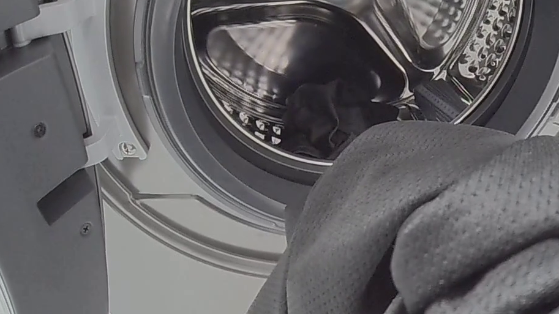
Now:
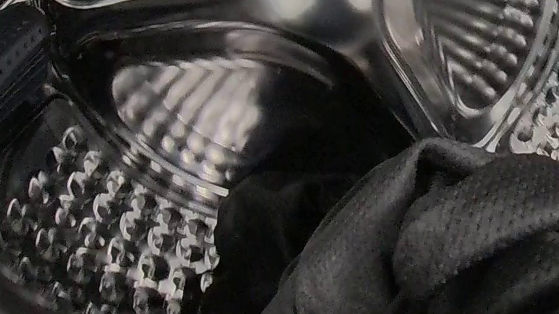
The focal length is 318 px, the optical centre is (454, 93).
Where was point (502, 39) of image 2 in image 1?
[444, 3]
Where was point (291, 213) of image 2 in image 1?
[332, 94]
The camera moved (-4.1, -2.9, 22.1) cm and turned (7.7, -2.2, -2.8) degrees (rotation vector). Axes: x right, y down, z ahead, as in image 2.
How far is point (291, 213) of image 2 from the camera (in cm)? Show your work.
Same point in image 1: (332, 94)
Lens distortion: too large to triangulate
Depth by eye ≈ 18.1 cm
